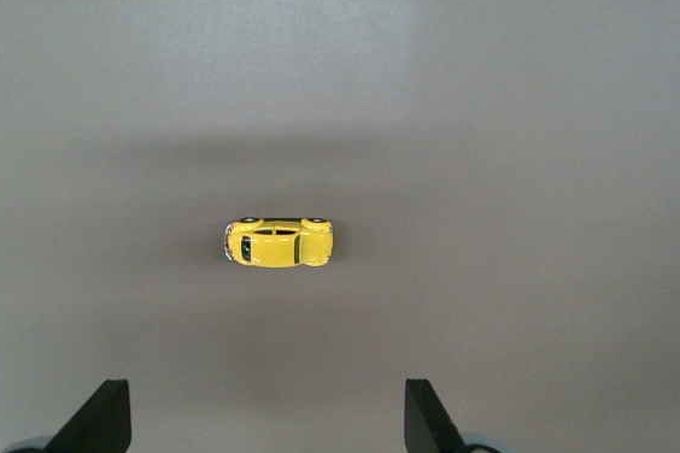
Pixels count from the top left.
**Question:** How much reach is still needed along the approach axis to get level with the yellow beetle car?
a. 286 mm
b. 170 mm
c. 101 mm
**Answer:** a. 286 mm

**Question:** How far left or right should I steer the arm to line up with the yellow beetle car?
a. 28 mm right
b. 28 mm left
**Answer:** b. 28 mm left

